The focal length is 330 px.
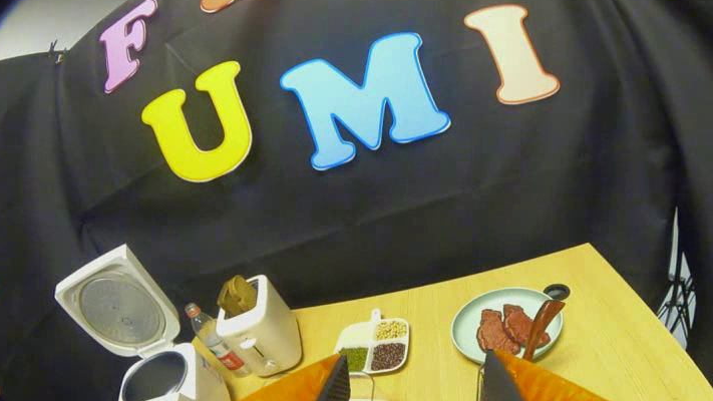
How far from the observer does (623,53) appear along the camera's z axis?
512 millimetres

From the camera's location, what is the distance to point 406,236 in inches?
30.89

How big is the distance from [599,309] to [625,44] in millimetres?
730

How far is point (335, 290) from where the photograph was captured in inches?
33.53

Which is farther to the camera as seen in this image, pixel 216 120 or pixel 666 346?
pixel 216 120

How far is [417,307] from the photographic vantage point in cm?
63.9

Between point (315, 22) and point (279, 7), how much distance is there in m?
0.124

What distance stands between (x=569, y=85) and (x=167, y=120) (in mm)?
1044

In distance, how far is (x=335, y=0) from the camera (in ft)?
2.159

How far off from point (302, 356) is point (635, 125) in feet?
3.262

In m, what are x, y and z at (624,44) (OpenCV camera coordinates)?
(0.635, -0.478, 0.499)

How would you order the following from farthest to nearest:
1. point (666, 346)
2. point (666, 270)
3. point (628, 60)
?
point (666, 270) → point (628, 60) → point (666, 346)

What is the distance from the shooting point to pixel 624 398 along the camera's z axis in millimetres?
236

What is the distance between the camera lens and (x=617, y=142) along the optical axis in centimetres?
58.4

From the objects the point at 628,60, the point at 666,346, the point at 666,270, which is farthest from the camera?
the point at 666,270

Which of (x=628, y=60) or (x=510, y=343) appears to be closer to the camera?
(x=510, y=343)

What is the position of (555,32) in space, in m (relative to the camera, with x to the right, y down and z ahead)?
(0.463, -0.497, 0.584)

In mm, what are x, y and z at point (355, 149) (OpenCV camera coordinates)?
(-5, -135, 749)

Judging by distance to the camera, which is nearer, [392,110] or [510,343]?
[510,343]

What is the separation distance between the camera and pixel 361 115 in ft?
2.391

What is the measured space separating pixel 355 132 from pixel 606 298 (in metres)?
0.669

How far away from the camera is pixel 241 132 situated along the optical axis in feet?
2.485

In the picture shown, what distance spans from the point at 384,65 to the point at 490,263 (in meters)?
0.621
